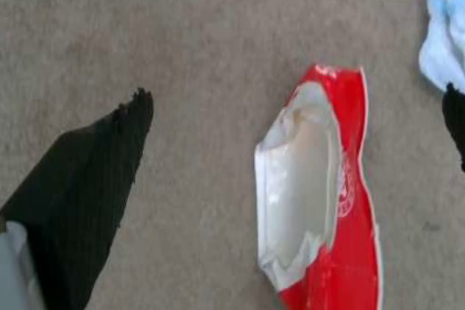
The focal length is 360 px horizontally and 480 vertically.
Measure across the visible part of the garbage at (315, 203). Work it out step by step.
Physical span ≈ 8.4 cm
Edge pixels: (257, 208), (370, 199)
Apparent span = √((370 - 257)² + (208 - 199)²) = 113 px
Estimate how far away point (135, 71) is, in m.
0.24
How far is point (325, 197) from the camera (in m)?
0.23
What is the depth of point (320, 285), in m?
0.23
